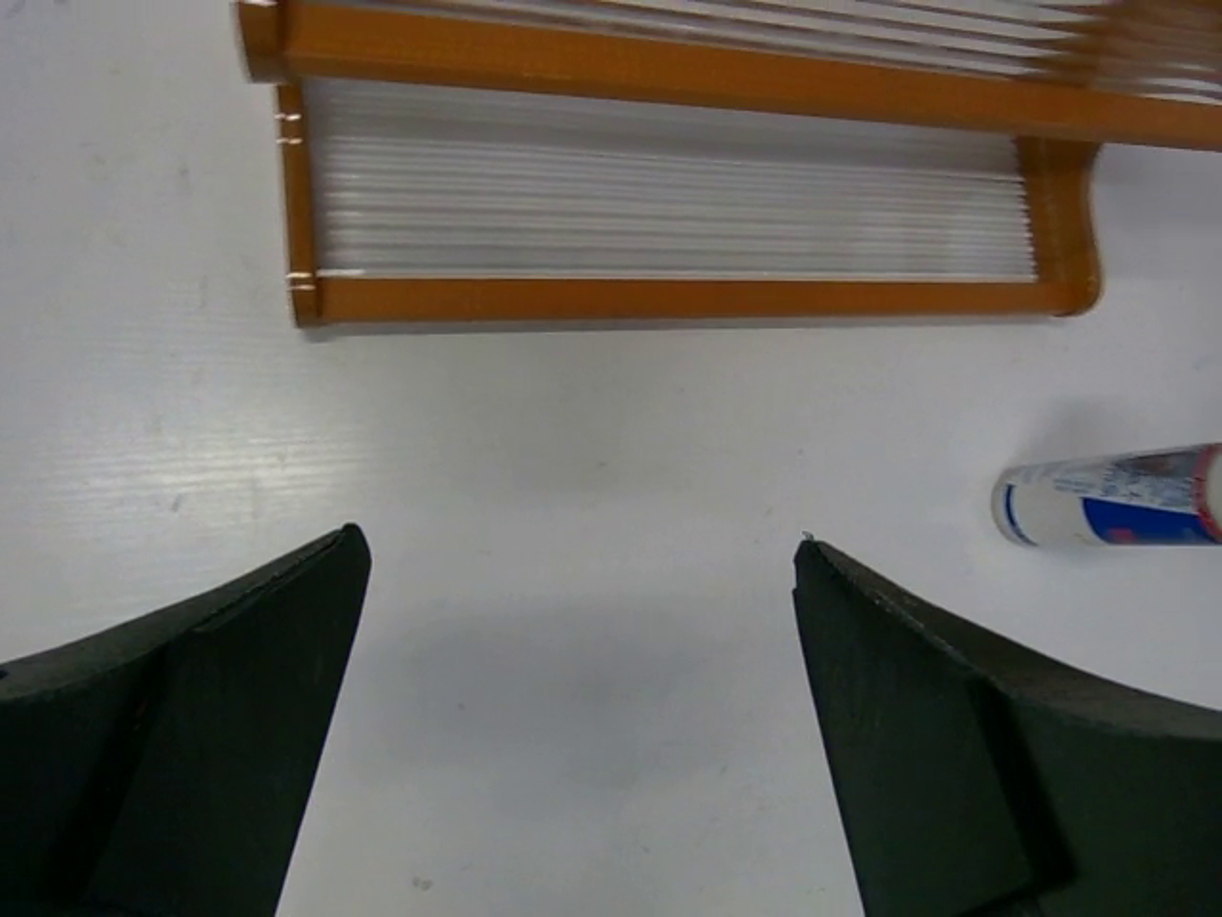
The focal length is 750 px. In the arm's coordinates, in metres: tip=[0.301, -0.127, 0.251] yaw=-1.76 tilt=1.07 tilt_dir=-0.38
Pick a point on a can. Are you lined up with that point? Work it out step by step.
Can: at (1142, 497)
Going straight down, the gripper lands at: (444, 568)
Error right in the picture ~ 0.345 m
Error up in the picture ~ 0.040 m
Picture right, in the arm's axes = (cos(yaw), sin(yaw)) = (cos(-1.76), sin(-1.76)) = (-0.188, -0.982)
Picture up, in the arm's axes = (-sin(yaw), cos(yaw)) = (0.982, -0.188)
Move = error right * picture right + error up * picture up = 0.345 * (-0.188, -0.982) + 0.040 * (0.982, -0.188) = (-0.026, -0.346) m
New position = tip + move = (0.301, -0.127) + (-0.026, -0.346) = (0.275, -0.473) m
Distance to move = sqrt((-0.026)**2 + (-0.346)**2) = 0.347 m
Lined up (within 0.02 m)? 0.347 >= 0.02, so no
